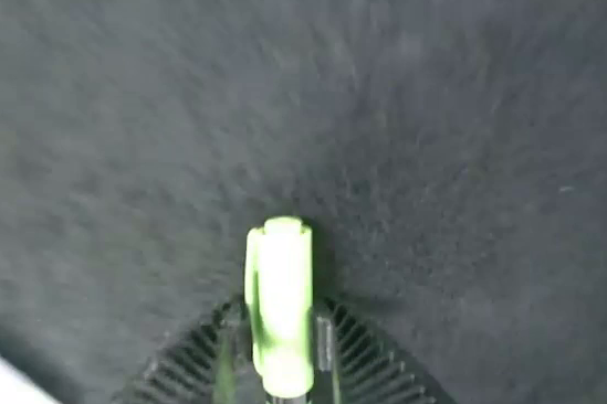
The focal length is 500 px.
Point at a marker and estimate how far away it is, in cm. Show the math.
Pixel: (279, 247)
Opposite edges: (255, 366), (312, 366)
Size in the image = 312 - 255 = 57 px
True size ~ 1.4 cm
Depth = focal length * true size / size in the image = 500 * 1.4 / 57 = 12.3 cm
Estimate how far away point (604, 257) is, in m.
0.123
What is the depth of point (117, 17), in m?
0.103
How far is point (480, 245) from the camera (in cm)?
12.2
